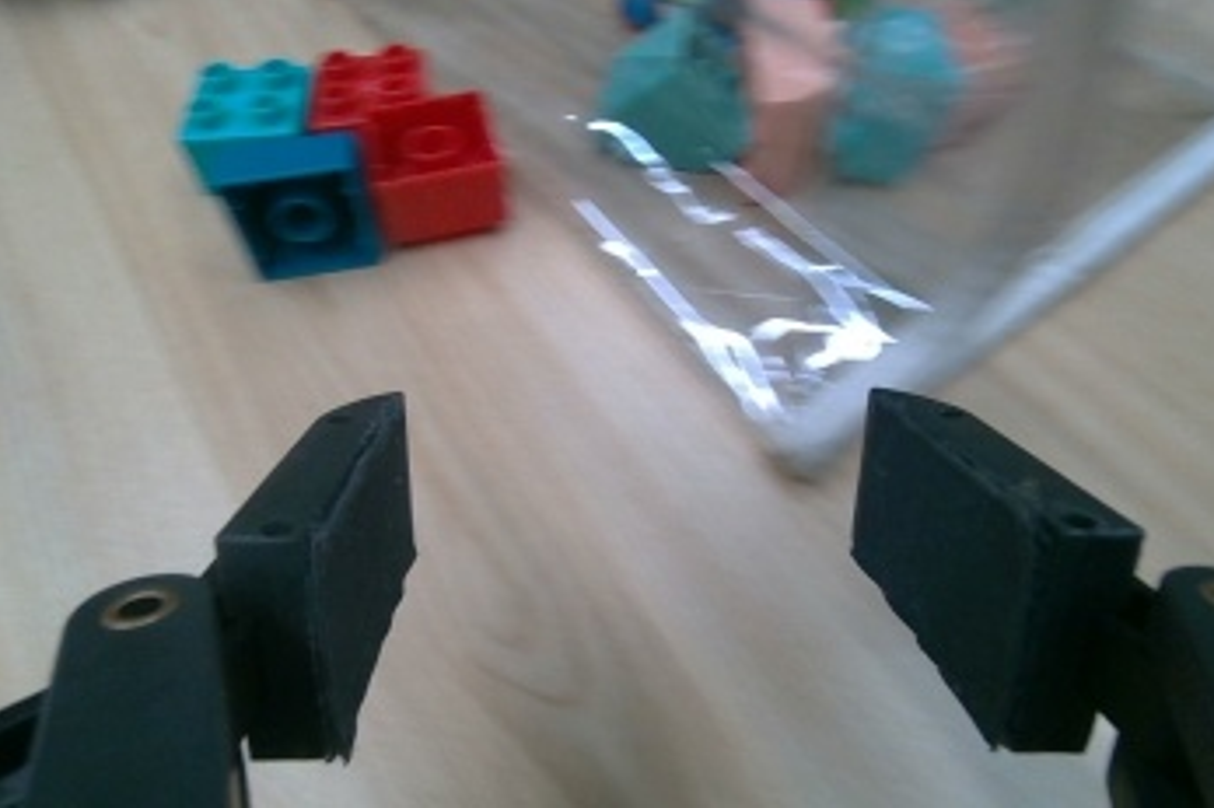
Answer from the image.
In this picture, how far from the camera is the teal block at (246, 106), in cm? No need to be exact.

20

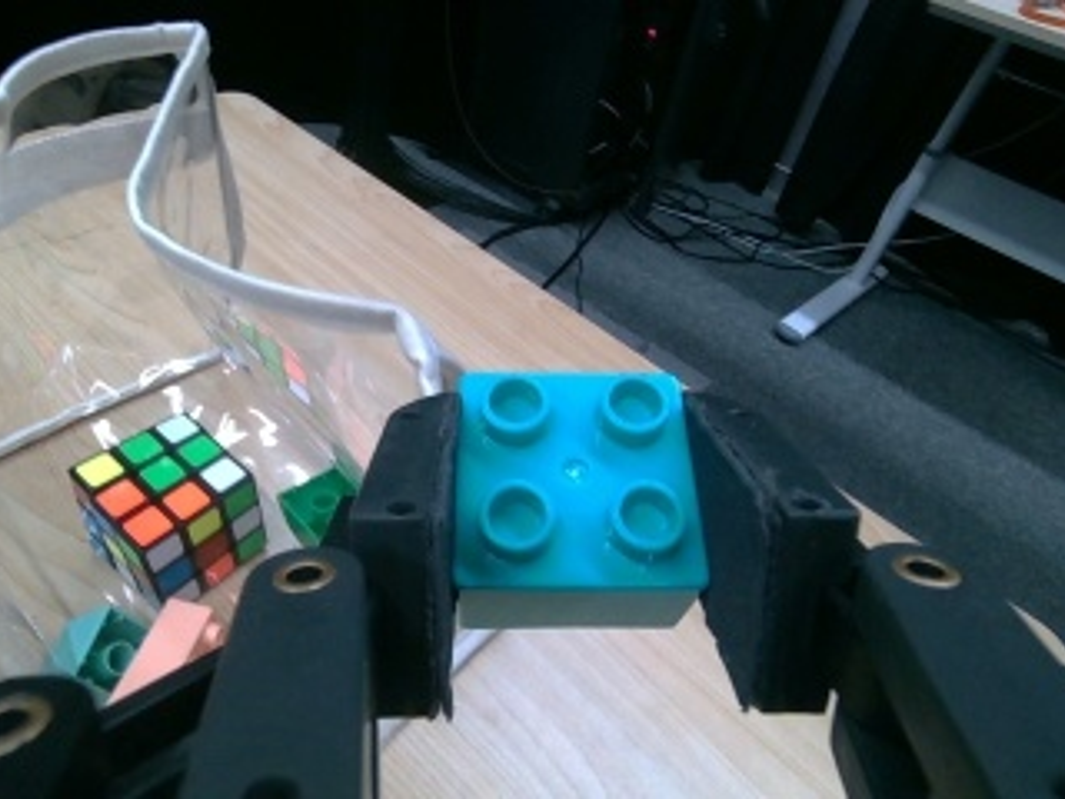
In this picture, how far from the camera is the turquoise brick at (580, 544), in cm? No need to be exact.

9

